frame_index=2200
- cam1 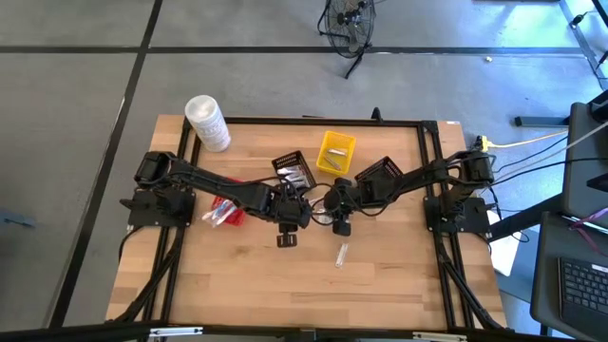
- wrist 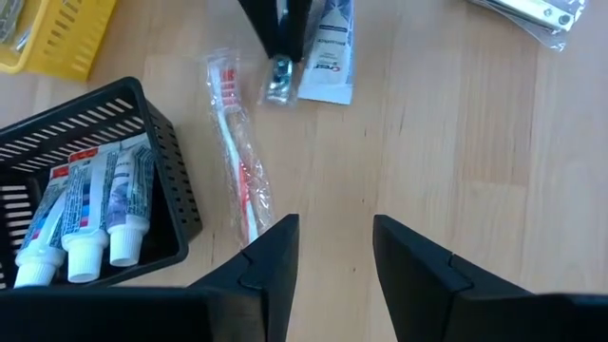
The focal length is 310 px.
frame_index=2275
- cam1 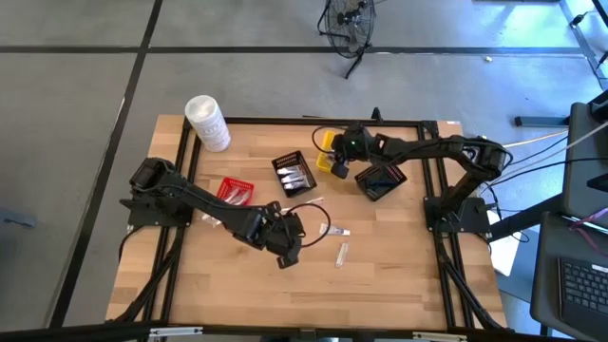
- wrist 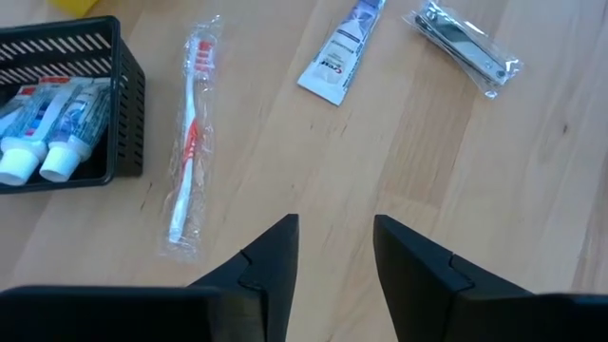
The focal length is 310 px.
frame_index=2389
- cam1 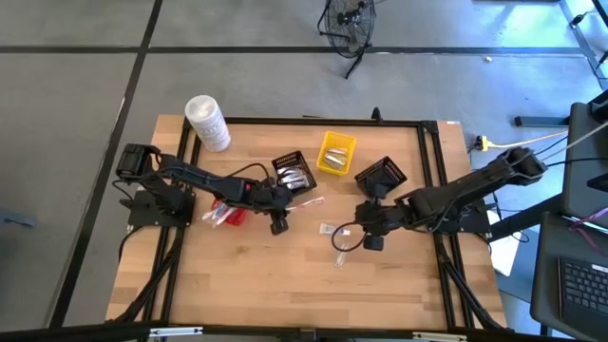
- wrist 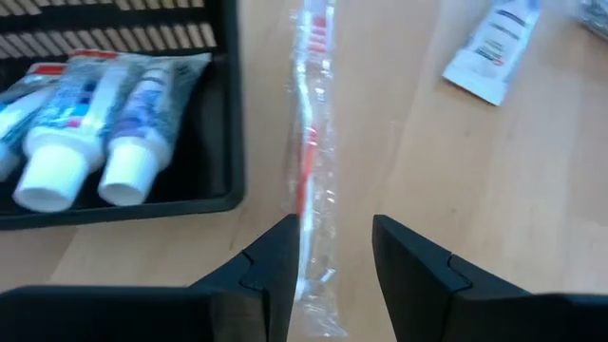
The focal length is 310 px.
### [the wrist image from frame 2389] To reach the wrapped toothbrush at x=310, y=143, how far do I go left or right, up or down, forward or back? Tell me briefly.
Move the gripper 0.9 centimeters left, 1.5 centimeters up and 6.3 centimeters forward.

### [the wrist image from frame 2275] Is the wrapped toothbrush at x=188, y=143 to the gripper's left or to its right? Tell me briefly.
I'm going with left.

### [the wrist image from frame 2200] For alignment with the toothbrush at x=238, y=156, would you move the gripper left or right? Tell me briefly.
Confirmed: left.

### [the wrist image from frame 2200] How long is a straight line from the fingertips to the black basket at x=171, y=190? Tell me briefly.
Roughly 10.9 centimeters.

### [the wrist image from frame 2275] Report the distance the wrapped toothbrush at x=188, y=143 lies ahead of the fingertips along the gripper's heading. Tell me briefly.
12.9 centimeters along the approach axis.

